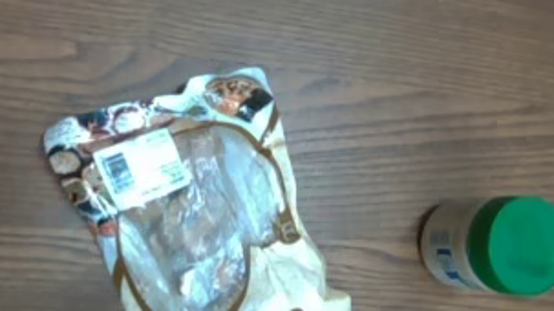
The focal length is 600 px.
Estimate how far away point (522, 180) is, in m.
0.484
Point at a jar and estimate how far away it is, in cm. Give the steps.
Pixel: (496, 240)
Edge pixels: (495, 198), (495, 291)
Size in pixels = 291 - 198 = 93 px
Physical size ≈ 6.1 cm
Distance = focal length · physical size / size in pixels = 600 · 6.1 / 93 = 39.4 cm
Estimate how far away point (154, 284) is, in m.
0.384
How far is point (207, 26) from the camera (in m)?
0.415
